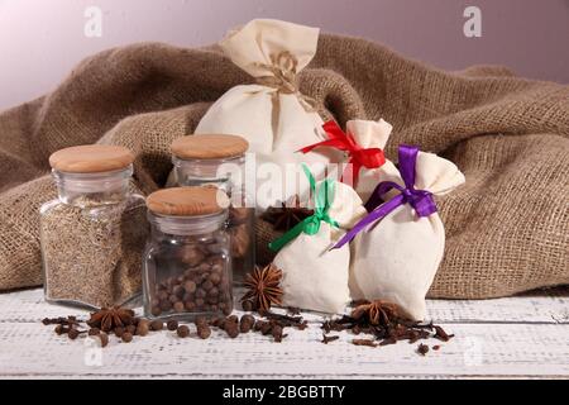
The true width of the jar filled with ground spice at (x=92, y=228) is 0.09 metres.
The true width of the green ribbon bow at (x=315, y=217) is 0.06 metres.
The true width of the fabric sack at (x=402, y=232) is 0.07 metres.
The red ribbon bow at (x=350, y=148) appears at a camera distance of 1.29 metres.
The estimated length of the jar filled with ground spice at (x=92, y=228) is 0.13 metres.
